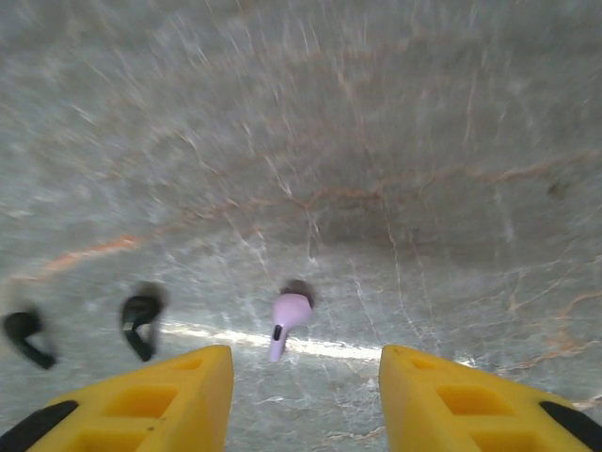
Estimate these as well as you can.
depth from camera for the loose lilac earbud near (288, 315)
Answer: 15 cm, roughly.
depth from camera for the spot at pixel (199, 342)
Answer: 17 cm, roughly.
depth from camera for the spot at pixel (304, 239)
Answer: 16 cm, roughly.
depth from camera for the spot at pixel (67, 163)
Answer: 17 cm, roughly.
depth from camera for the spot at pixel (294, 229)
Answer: 16 cm, roughly.
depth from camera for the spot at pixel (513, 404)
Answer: 6 cm, roughly.
